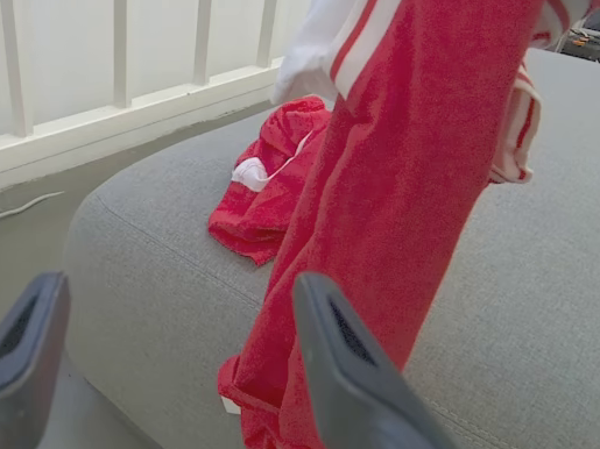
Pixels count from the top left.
Tell me how far it is between pixel (159, 16) and pixel (587, 79).
(1) 0.730 m (2) 0.464 m
1
Say the depth of pixel (290, 4).
(1) 4.291 m (2) 0.687 m (3) 1.265 m (4) 2.330 m
3
Tell me the distance from the camera to pixel (570, 251).
(1) 0.541 m (2) 1.014 m
1
